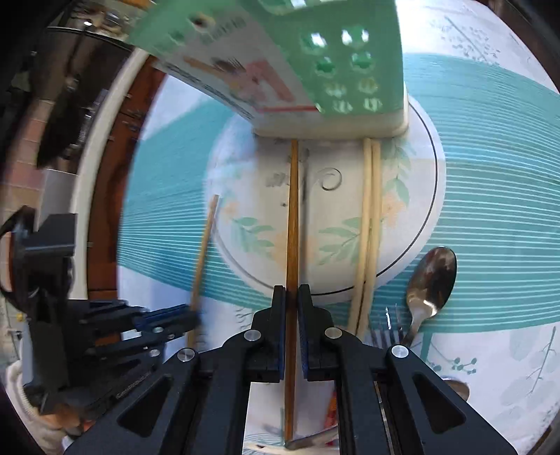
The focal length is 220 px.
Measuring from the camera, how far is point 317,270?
0.170 metres

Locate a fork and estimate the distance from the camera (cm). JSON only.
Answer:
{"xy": [385, 325], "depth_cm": 14.2}

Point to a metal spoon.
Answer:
[432,280]

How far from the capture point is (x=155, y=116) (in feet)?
1.228

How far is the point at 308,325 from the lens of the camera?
93mm

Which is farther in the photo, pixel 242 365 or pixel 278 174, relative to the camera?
pixel 278 174

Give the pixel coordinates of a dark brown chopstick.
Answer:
(292,217)

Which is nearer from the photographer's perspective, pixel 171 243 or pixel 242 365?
pixel 242 365

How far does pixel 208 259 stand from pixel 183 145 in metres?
0.194

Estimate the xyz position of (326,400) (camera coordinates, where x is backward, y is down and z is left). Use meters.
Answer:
(-0.153, 0.146, -0.036)

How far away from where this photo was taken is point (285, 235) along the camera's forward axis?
0.617 feet

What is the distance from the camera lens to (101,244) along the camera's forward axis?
0.355 meters

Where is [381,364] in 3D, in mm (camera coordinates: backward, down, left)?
(-71, 51, -38)

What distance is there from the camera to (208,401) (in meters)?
0.050

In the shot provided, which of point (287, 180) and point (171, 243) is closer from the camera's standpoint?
point (287, 180)

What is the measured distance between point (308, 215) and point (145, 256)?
0.288 m

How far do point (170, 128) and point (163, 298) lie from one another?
29.8 cm

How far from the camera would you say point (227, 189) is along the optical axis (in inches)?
8.93

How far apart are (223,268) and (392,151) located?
196mm

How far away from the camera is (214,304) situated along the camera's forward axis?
0.722 feet
